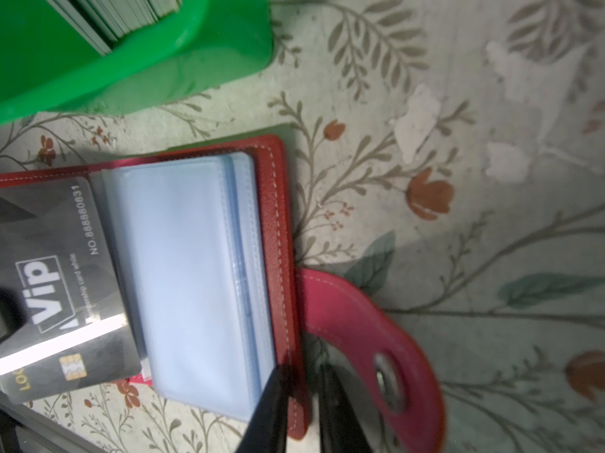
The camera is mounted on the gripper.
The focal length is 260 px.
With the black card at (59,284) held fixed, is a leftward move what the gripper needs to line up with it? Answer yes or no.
Yes

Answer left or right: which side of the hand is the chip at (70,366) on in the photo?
left

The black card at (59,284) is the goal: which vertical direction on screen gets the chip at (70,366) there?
up

